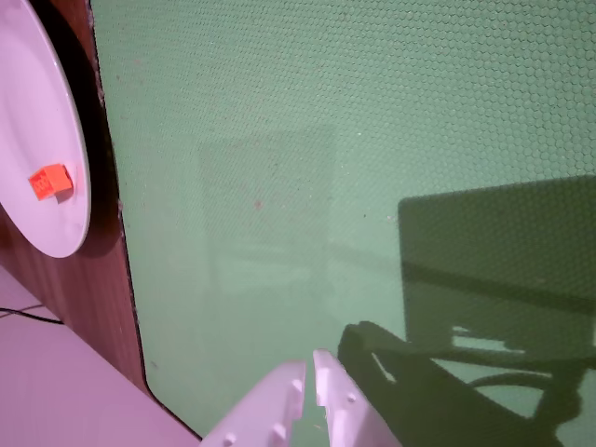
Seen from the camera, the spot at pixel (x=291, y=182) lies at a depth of 118 millimetres.
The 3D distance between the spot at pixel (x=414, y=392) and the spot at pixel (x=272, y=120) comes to 109 millimetres.
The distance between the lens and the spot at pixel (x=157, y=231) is 186 millimetres.
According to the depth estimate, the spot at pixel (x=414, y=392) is 115 millimetres from the camera.
